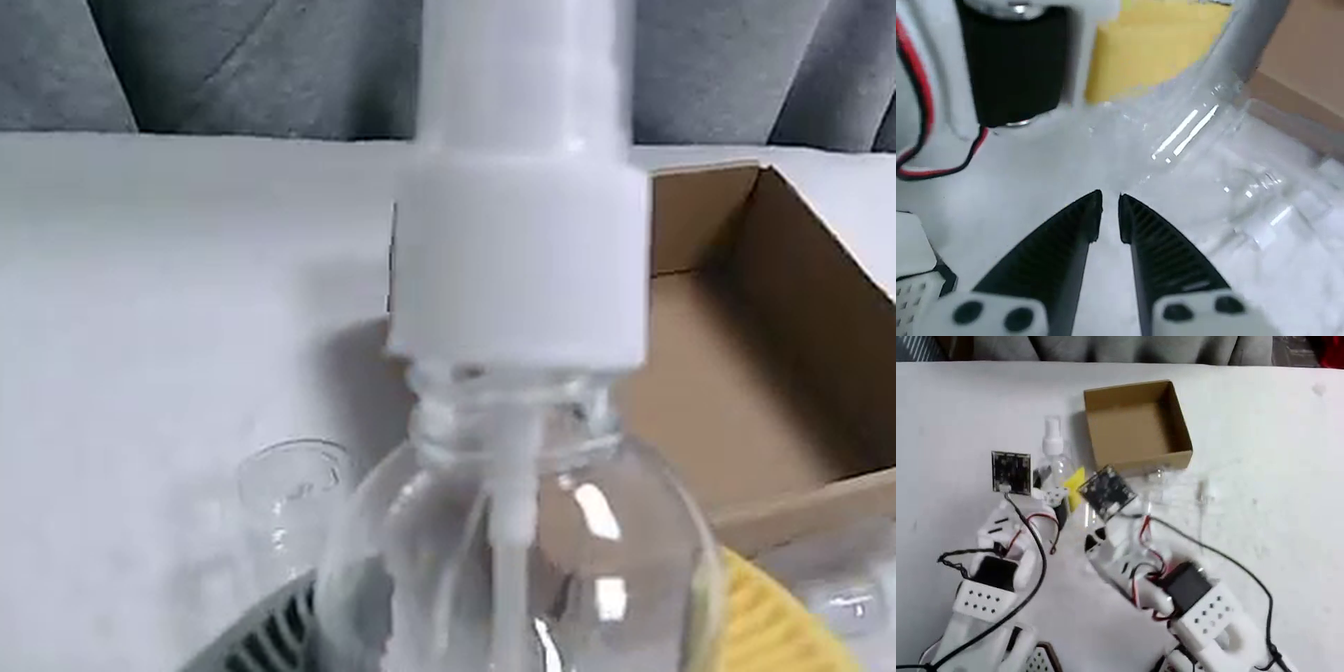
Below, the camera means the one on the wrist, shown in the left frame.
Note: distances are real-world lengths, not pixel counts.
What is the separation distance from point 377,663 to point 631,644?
33 millimetres

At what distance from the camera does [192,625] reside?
273 mm

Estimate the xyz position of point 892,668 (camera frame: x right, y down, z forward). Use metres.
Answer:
(0.131, 0.098, 0.269)

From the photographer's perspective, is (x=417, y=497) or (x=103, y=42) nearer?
(x=417, y=497)

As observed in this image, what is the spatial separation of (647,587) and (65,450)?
0.248 meters

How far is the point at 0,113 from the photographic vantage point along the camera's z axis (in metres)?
0.426

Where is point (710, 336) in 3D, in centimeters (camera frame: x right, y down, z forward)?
(10.8, 0.0, 38.4)

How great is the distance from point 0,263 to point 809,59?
38.0cm

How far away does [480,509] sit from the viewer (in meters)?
0.117

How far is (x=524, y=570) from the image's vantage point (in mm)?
116

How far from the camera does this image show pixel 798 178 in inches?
18.87

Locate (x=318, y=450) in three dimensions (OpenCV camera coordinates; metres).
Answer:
(-0.044, 0.039, 0.324)

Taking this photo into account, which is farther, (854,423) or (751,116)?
(751,116)

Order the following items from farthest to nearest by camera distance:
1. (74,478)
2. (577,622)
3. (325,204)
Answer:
1. (325,204)
2. (74,478)
3. (577,622)

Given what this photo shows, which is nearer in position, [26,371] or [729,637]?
[729,637]

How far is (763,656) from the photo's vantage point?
12.5 cm

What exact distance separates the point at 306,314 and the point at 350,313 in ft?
0.056

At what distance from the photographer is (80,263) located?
387mm

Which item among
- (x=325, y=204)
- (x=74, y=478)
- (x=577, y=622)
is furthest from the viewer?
(x=325, y=204)

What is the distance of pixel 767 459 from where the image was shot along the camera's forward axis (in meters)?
0.335

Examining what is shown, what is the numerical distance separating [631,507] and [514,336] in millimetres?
30

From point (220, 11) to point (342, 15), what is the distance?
4.9 cm

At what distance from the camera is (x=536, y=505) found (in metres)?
0.116
